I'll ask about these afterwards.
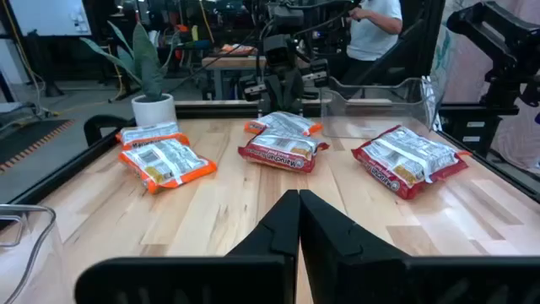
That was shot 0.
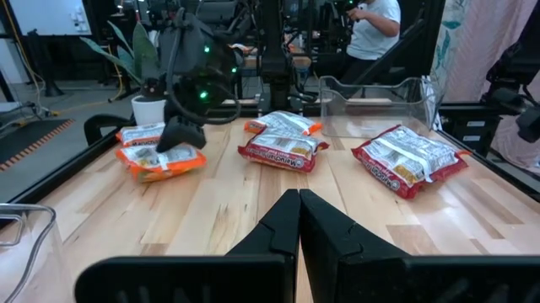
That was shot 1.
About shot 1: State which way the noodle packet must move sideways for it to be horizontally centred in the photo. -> left
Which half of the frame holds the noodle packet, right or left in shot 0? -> left
